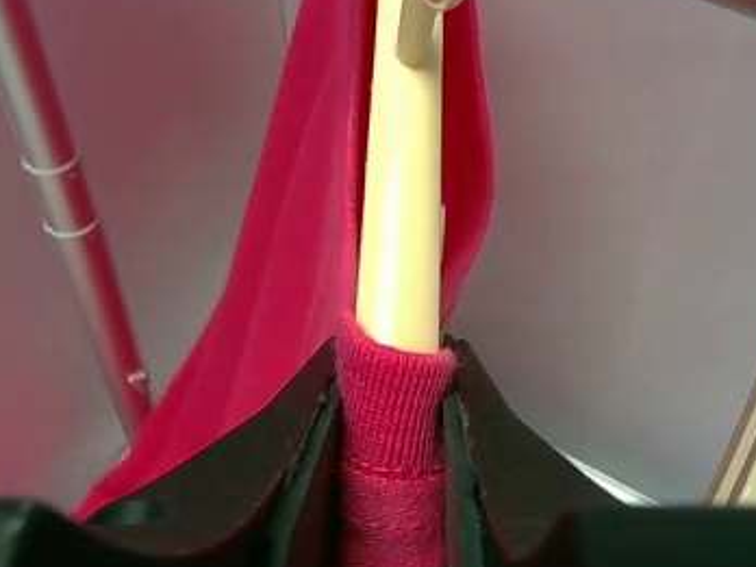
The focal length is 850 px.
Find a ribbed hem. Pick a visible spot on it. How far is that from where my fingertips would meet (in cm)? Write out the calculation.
Where the fingertips would meet: at (398, 359), depth ~ 14.9 cm
Ribbed hem: at (394, 387), depth ~ 10.9 cm
Forward = object depth - fingertip depth = 10.9 - 14.9 = -4.0 cm
Right of the fingertips ~ 0.1 cm
Down from the fingertips ~ -0.1 cm
Straight-line distance = sqrt(forward**2 + right**2 + down**2) = sqrt((-4.0)**2 + 0.1**2 + (-0.1)**2) = 4.0 cm
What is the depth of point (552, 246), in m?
0.50
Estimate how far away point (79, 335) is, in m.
0.46
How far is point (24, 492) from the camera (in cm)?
47.1
